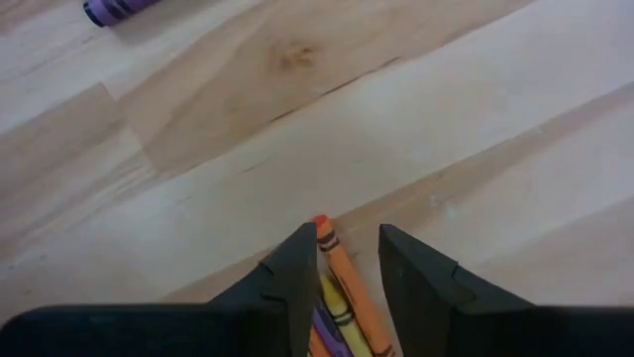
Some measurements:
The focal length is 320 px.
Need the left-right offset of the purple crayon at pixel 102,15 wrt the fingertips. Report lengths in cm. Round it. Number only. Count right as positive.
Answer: -8
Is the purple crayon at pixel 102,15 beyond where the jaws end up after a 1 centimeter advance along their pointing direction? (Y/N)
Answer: Y
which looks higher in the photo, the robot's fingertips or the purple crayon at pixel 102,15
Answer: the purple crayon at pixel 102,15
